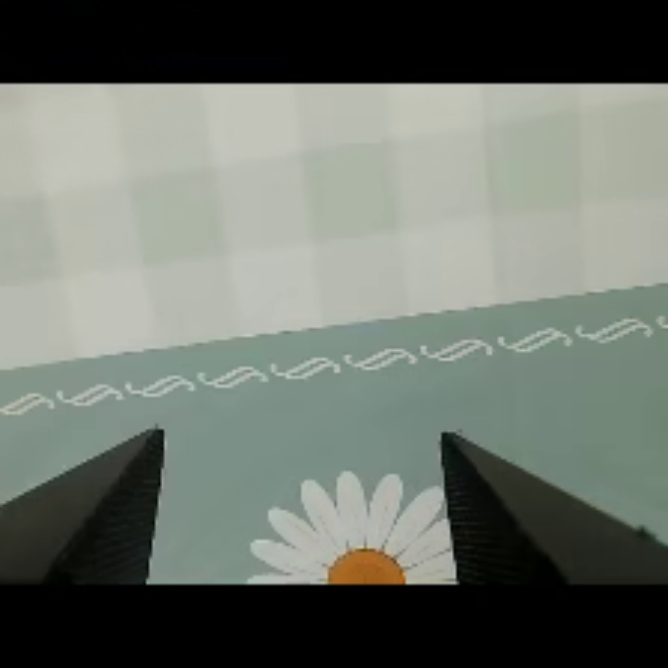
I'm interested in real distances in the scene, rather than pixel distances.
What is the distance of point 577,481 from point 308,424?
12.9 cm

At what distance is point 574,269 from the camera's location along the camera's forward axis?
0.31m

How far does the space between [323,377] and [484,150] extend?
0.12 meters

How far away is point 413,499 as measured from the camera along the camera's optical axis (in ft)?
1.13

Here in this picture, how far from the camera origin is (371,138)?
1.010 feet

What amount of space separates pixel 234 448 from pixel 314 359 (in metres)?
0.06

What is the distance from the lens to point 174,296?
0.33 meters

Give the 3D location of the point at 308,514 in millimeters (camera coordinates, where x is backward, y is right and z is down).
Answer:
(-349, -1, 82)

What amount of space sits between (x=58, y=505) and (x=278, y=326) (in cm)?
23.9

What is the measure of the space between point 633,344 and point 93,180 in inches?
9.92

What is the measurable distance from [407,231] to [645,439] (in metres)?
0.15

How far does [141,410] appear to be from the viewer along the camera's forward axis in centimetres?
34.3

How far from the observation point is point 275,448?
1.125 feet

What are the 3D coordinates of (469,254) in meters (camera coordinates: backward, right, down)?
(-0.316, 0.070, -0.040)

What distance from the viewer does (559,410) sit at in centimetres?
32.9

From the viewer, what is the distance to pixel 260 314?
0.33m

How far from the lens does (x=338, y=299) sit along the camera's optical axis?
0.33 metres

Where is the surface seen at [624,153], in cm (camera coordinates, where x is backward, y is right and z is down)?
(-30.2, 13.2, -8.1)
